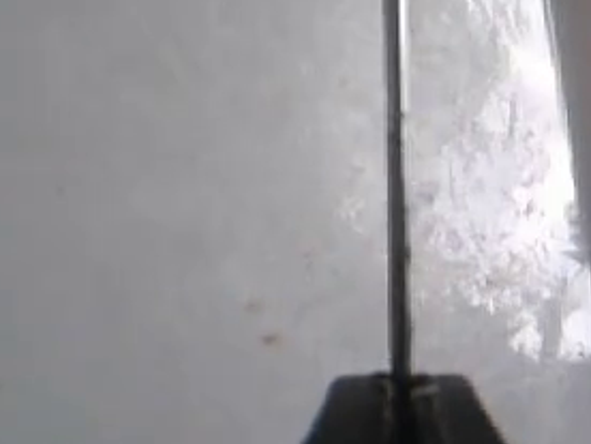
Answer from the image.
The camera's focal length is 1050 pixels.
* **farther target (the spot at <88, 249>, the skewer at <395, 26>):** The skewer at <395, 26>
* **the spot at <305, 33>-to-spot at <536, 91> depth gap:** 3.8 cm
* **the spot at <572, 74> compared to the spot at <386, 211>, nearer:** The spot at <386, 211>
* **camera-to-spot at <555, 35> distance:** 21.6 cm
* **the spot at <285, 99> z-depth:** 17.0 cm
